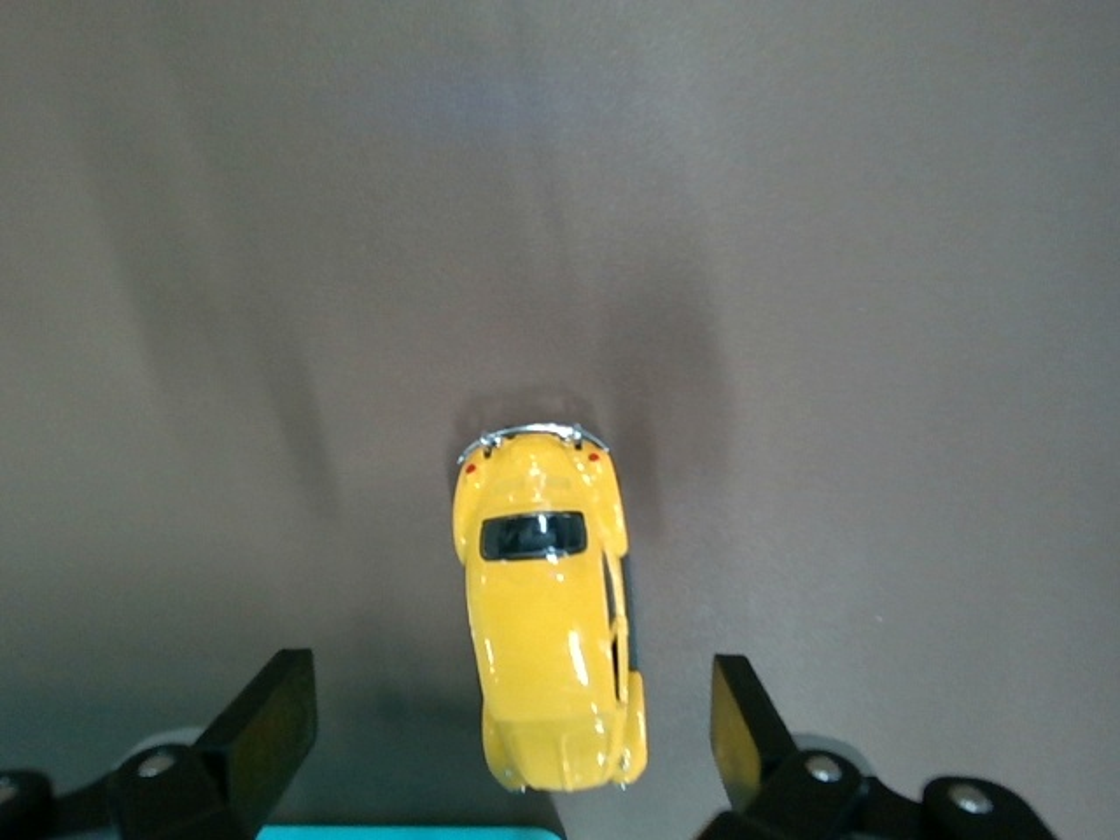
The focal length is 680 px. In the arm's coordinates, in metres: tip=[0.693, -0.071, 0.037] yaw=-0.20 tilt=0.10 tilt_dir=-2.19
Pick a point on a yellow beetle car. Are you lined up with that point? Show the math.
Yellow beetle car: pixel (545, 613)
Spot straight below the gripper: (521, 660)
Offset right in the picture ≈ 0.006 m
Offset up in the picture ≈ 0.012 m
Picture right, in the arm's axes = (cos(yaw), sin(yaw)) = (cos(-0.20), sin(-0.20)) = (0.980, -0.199)
Picture up, in the arm's axes = (-sin(yaw), cos(yaw)) = (0.199, 0.980)
Move = offset right * picture right + offset up * picture up = 0.006 * (0.980, -0.199) + 0.012 * (0.199, 0.980) = (0.008, 0.011) m
Goal = tip + move = (0.693, -0.071) + (0.008, 0.011) = (0.701, -0.060) m
Distance to move = sqrt(0.008^2 + 0.011^2) = 0.014 m
Lined up (within 0.02 m)? 0.014 < 0.02, so yes
